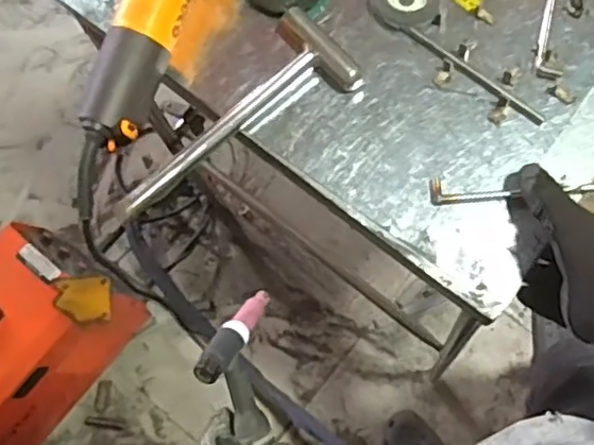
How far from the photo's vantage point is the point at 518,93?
1.914 feet

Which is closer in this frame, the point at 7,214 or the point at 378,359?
the point at 378,359

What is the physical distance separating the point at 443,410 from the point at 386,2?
992 millimetres

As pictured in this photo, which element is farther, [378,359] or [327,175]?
[378,359]

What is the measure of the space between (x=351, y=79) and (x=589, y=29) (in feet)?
0.740

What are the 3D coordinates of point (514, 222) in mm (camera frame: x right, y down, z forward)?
(187, 0, 555)

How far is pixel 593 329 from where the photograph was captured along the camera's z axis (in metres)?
0.463

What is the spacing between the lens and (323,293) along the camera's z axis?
145.9 cm

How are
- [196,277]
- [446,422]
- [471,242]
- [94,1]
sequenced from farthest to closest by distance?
[196,277], [446,422], [94,1], [471,242]

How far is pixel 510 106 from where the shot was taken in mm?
578

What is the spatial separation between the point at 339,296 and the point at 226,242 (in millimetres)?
286

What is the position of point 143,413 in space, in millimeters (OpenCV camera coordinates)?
(-318, 403, 1447)

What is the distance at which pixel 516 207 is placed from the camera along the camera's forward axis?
1.821 feet

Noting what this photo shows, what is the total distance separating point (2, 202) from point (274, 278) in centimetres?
68.7

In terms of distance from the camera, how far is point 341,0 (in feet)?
2.076

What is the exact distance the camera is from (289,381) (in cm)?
143.4

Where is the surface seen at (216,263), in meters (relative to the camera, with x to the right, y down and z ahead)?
(-0.177, 0.092, 1.515)

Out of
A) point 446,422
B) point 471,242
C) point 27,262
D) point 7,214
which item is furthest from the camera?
point 7,214

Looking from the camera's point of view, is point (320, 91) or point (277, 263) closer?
point (320, 91)

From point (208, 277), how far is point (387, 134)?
97.6 centimetres

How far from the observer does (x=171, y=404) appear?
4.789ft

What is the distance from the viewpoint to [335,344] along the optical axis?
1.438 m

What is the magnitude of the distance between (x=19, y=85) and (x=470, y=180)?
1.434 meters
